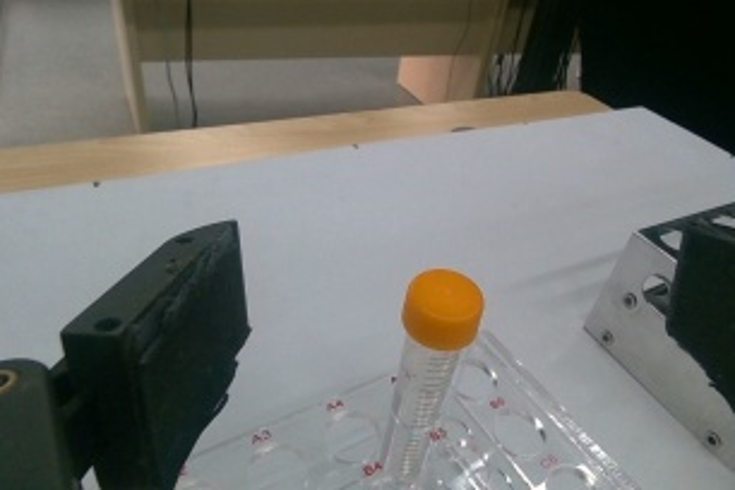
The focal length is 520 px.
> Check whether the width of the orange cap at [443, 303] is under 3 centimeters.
Yes
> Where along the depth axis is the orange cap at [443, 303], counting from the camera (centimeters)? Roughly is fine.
~13 centimeters
